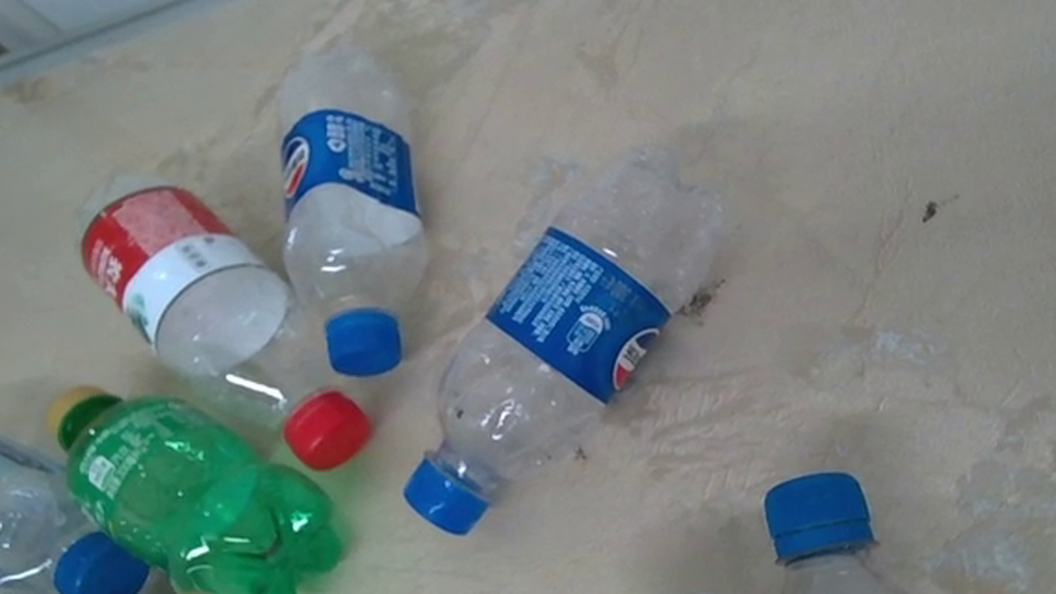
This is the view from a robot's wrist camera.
Q: How far would I have to move to get from the blue cap at 819,511 to the green bottle at 236,528 in a straight line?
A: 0.208 m or so.
Q: Longest visible extent of the blue-labelled bottle at 533,375?
A: Maybe 0.149 m.
Q: Would you mind estimating how wide the blue cap at 819,511 is?
A: Somewhere near 0.030 m.
